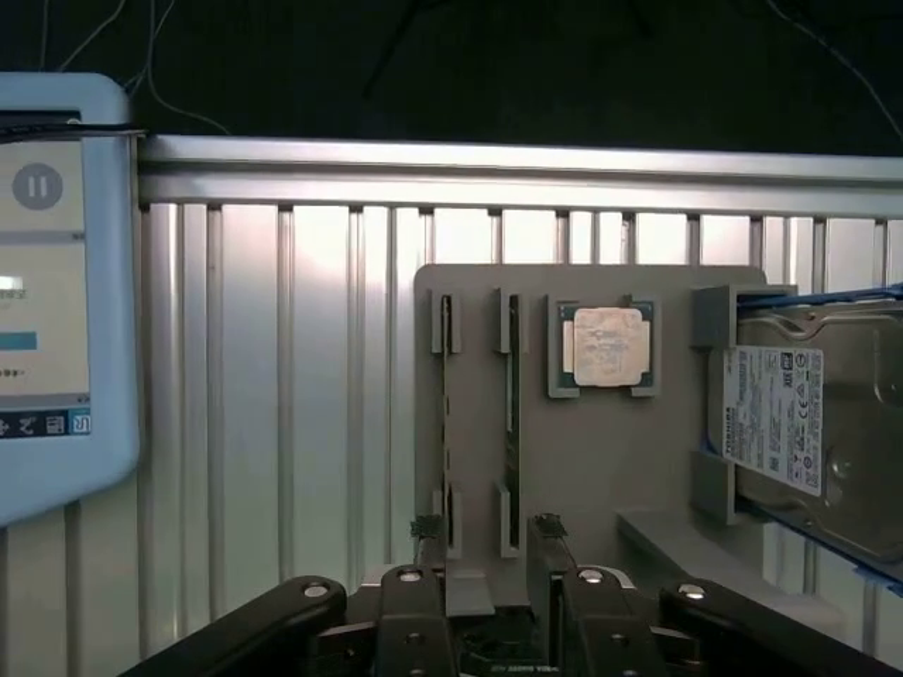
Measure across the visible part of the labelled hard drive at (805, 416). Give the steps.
Physical span ≈ 10.0 cm
Opposite edges: (805, 306), (805, 533)
Apparent span = 533 - 306 = 227 px
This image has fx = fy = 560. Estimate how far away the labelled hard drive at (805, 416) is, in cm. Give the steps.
Depth = focal length × physical span / apparent span = 560 × 10.0 / 227 = 24.7 cm
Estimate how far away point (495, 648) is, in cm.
25.9
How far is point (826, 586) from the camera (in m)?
0.34
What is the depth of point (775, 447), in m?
0.26
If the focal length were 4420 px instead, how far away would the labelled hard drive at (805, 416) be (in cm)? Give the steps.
Depth = focal length × physical span / apparent span = 4420 × 10.0 / 227 = 194.7 cm
